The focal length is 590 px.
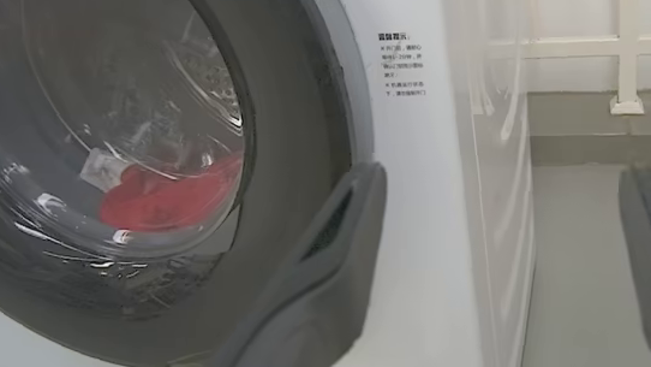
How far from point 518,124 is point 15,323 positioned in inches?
20.71

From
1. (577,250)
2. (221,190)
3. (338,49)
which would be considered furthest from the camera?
(577,250)

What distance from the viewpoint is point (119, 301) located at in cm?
55.4

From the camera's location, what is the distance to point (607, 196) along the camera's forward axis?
3.021 ft

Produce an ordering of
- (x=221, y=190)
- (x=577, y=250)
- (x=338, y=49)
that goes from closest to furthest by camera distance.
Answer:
(x=338, y=49), (x=221, y=190), (x=577, y=250)

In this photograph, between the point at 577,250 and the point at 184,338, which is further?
the point at 577,250

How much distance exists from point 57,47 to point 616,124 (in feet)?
2.903

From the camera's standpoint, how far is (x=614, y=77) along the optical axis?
1.094m

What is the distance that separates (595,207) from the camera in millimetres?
905

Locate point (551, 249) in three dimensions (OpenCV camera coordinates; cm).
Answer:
(33.0, 10.4, 84.9)

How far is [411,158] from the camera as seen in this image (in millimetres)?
405

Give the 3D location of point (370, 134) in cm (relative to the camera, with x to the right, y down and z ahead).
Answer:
(2.9, -3.2, 39.8)

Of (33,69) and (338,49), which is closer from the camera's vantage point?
(338,49)

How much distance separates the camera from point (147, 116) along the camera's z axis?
579mm

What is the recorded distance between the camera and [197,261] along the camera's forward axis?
20.31 inches

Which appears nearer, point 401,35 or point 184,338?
point 401,35

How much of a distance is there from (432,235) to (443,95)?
4.27 inches

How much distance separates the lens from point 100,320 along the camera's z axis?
1.857ft

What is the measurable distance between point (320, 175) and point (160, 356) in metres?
0.246

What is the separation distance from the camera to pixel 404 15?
357mm

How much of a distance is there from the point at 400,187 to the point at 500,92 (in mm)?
165

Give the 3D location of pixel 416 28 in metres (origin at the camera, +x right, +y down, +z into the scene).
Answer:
(0.054, -0.096, 0.358)

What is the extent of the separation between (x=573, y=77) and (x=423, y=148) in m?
0.872
